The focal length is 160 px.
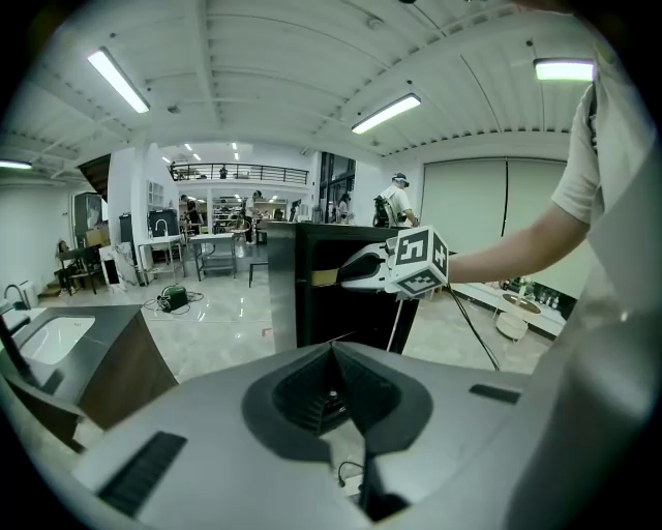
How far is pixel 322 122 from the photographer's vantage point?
227.5 centimetres

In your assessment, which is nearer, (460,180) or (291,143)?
(460,180)

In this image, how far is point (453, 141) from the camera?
79.73 inches

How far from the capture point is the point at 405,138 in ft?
8.063

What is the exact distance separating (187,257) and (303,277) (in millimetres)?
3960

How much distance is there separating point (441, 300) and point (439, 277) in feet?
9.193

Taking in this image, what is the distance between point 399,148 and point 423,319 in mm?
3646

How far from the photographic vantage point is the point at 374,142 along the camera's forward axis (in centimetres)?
241.1

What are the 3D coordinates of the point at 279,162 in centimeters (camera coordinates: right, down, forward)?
(-181.8, -370.7, 480.2)

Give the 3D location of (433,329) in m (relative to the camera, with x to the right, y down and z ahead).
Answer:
(1.233, 0.761, 1.604)

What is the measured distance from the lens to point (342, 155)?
3201 mm

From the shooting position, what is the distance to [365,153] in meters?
3.344

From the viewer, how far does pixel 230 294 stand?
81.90 inches

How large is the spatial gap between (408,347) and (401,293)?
148.3cm

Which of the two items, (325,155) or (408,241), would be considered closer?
(408,241)

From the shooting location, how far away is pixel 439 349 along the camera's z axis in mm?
1295

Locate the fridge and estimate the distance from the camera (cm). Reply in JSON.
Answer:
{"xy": [310, 300], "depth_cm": 32.1}

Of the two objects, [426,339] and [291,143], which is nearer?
[426,339]
